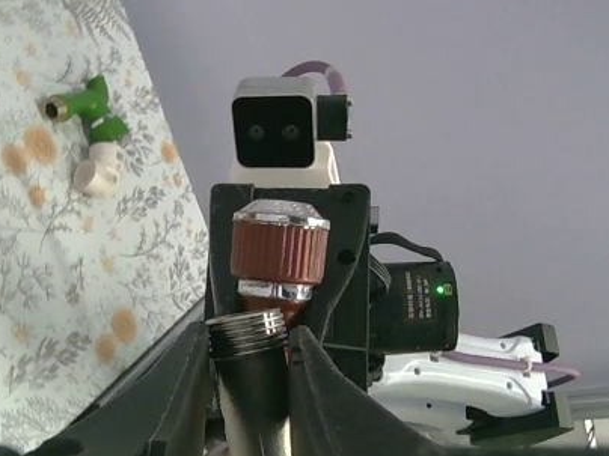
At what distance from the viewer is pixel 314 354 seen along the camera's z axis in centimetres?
11.7

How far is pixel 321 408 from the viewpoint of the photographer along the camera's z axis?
0.292ft

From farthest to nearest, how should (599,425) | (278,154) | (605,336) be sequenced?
(599,425), (605,336), (278,154)

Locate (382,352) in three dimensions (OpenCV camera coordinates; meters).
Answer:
(0.048, 0.078, 0.366)

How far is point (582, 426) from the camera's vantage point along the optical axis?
0.919 meters

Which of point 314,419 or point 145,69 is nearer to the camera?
point 314,419

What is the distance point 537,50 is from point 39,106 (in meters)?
0.546

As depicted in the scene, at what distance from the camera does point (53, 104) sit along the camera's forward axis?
566mm

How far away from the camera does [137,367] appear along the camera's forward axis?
612 millimetres

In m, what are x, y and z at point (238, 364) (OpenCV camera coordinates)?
(-0.015, 0.032, 0.135)

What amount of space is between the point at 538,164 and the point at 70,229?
54.7 cm

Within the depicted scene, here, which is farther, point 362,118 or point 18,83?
point 362,118

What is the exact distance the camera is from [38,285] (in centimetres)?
51.2

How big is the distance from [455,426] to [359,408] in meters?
0.508

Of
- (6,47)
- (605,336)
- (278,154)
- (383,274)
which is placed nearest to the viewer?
(278,154)

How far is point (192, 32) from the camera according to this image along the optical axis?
2.588 feet

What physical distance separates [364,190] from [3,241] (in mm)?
359

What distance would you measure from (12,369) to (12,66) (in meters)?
0.287

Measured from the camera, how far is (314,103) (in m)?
0.293

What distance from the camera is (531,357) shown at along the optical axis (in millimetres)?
506

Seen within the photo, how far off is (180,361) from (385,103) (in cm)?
68.6

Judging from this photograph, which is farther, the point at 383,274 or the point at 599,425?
the point at 599,425

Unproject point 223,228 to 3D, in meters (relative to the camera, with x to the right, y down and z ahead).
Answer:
(-0.037, 0.000, 0.270)
